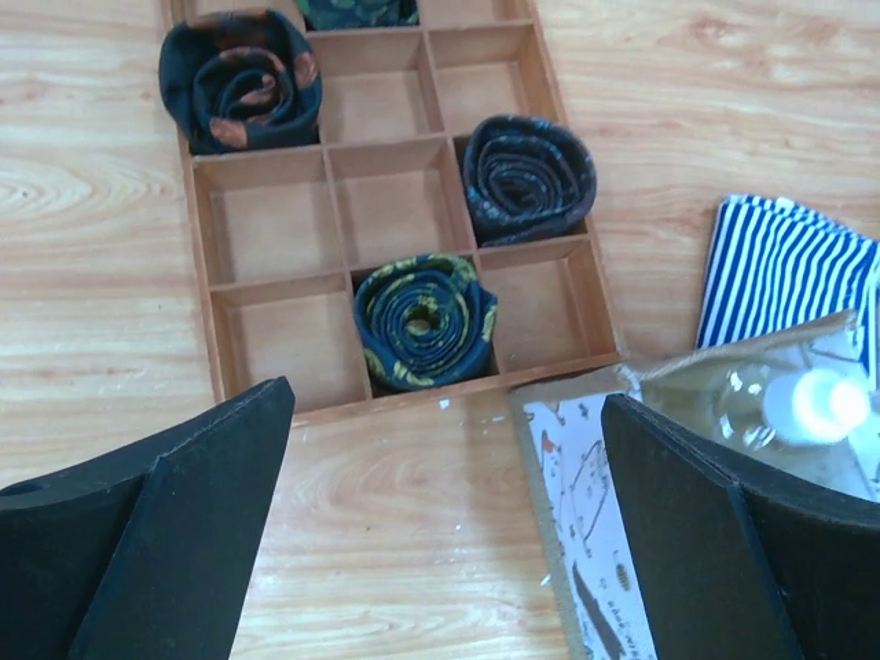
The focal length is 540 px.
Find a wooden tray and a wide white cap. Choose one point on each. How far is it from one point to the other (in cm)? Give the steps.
Wooden tray: at (292, 223), depth: about 38.3 cm
Wide white cap: at (814, 406), depth: about 21.8 cm
Difference across the image: about 28.4 cm
Depth difference = 38.3 - 21.8 = 16.5 cm
Total distance = sqrt(difference across the image^2 + depth difference^2) = sqrt(28.4^2 + 16.5^2) = 32.8 cm
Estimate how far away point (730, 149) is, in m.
0.459
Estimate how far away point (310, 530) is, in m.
0.348
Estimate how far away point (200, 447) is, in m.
0.097
